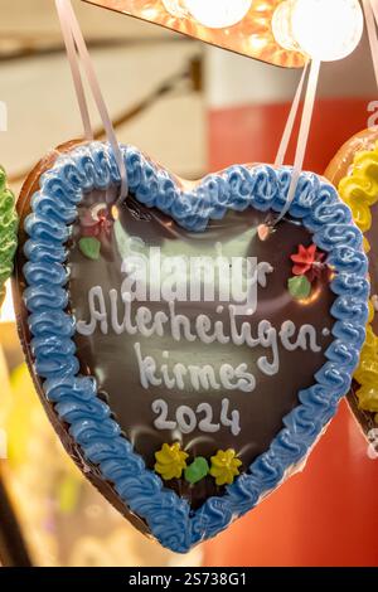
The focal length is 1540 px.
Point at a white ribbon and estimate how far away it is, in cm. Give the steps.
Pixel: (301, 131)
Opposite edges: (280, 221), (313, 61)
Span in pixels = √((313 - 280)² + (221 - 61)²) = 163 px
True span ≈ 8.9 cm
Distance from the camera = focal length × true span / span in pixels = 1540 × 8.9 / 163 = 84.1 cm
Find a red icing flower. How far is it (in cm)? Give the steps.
Pixel: (308, 262)
Opposite edges: (308, 247), (310, 281)
Span in pixels = √((310 - 308)² + (281 - 247)²) = 34 px
True span ≈ 1.8 cm
Distance from the camera = focal length × true span / span in pixels = 1540 × 1.8 / 34 = 81.5 cm
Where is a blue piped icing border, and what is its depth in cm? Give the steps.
Pixel: (190, 218)
Opposite edges: (137, 150), (217, 532)
Span in pixels = √((217 - 137)² + (532 - 150)²) = 390 px
True span ≈ 20.3 cm
Distance from the camera = focal length × true span / span in pixels = 1540 × 20.3 / 390 = 80.2 cm
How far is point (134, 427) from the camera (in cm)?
79.4
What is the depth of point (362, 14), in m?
0.850
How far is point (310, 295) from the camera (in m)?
0.829
